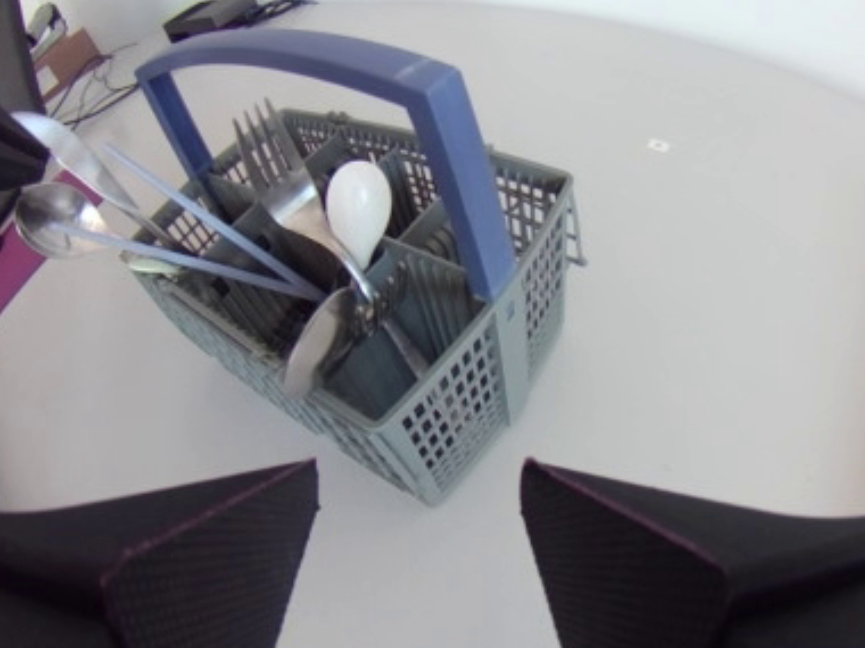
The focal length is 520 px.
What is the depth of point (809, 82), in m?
0.43
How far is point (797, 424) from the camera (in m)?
0.25
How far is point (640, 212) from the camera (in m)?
0.36
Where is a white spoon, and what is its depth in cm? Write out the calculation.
Pixel: (363, 194)
Endpoints: (358, 160), (358, 267)
Size in the image = 267 - 160 = 107 px
True size ≈ 4.7 cm
Distance = focal length · true size / size in the image = 520 · 4.7 / 107 = 22.8 cm
